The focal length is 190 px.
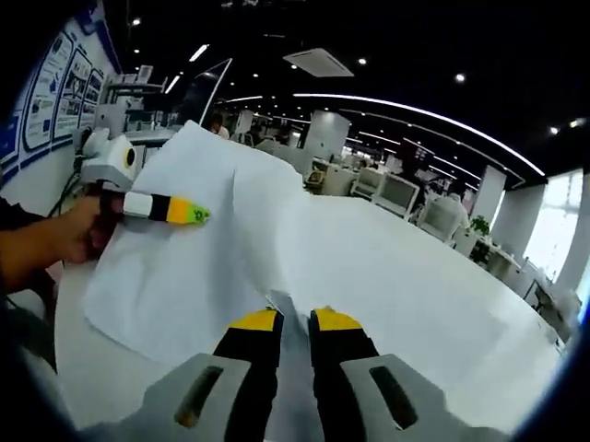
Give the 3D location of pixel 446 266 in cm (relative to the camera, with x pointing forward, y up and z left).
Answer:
(47.2, -13.8, -48.5)

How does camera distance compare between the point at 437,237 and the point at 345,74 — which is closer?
the point at 437,237

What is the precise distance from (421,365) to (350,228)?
1.344ft

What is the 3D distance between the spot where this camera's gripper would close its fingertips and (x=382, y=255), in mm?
352

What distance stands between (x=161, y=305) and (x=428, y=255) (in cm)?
66.9

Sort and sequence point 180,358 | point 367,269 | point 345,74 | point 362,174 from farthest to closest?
point 362,174 → point 345,74 → point 367,269 → point 180,358

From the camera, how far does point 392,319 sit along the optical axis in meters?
0.23

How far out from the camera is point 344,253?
1.245 feet

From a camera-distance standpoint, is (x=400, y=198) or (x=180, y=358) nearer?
(x=180, y=358)

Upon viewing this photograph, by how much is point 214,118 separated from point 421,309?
3.70 metres

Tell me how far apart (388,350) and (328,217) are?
42.6 centimetres

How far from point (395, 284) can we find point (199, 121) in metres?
0.60

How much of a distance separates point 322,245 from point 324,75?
3.79 meters

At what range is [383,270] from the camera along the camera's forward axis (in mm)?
357

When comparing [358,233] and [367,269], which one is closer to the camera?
[367,269]

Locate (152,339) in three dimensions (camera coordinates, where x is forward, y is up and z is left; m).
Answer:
(0.115, -0.104, 0.129)

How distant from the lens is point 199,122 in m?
0.42

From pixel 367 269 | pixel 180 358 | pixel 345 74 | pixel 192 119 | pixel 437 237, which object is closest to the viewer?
pixel 180 358

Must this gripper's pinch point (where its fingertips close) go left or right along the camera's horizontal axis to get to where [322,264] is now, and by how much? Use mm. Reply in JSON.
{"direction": "right", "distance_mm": 34}

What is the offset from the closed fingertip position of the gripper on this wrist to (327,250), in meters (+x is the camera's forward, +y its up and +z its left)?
(0.244, 0.002, -0.051)

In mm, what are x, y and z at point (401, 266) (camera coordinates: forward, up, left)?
(392, -99, -244)

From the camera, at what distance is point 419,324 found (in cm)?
22.2

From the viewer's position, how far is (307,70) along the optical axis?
9.129ft

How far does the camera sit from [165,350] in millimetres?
112

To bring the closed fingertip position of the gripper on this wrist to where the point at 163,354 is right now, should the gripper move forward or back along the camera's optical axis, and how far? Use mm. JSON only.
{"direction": "back", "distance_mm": 20}

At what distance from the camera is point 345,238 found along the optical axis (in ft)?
1.50

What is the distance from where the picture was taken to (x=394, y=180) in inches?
78.02
